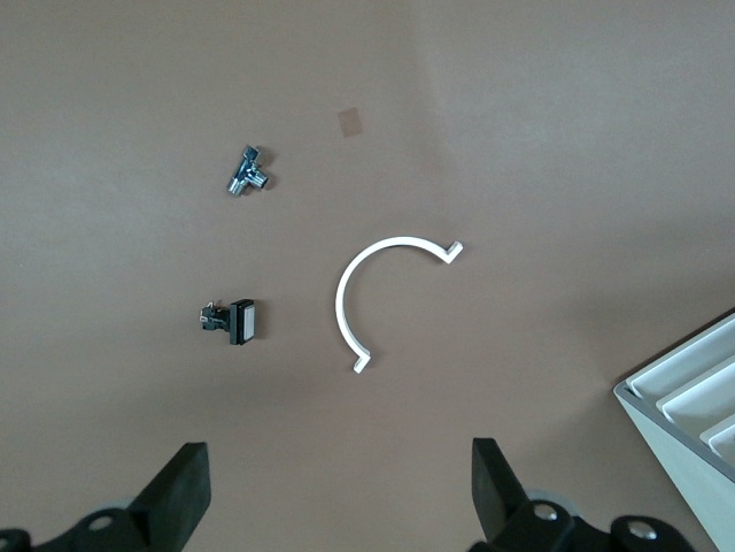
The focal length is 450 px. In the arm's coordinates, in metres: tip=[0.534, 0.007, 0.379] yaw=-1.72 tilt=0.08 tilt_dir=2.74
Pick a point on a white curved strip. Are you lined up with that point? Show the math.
White curved strip: at (448, 255)
Where the gripper would land: (369, 278)
Offset right in the picture ≈ 0.094 m
Offset up in the picture ≈ 0.028 m
Picture right, in the arm's axes = (cos(yaw), sin(yaw)) = (cos(-1.72), sin(-1.72)) = (-0.149, -0.989)
Picture up, in the arm's axes = (-sin(yaw), cos(yaw)) = (0.989, -0.149)
Move = offset right · picture right + offset up · picture up = 0.094 · (-0.149, -0.989) + 0.028 · (0.989, -0.149) = (0.014, -0.097) m
New position = tip + move = (0.534, 0.007) + (0.014, -0.097) = (0.548, -0.090) m
Distance to move = √(0.014² + (-0.097)²) = 0.098 m
Lined up (within 0.02 m)? 0.098 ≥ 0.02, so no
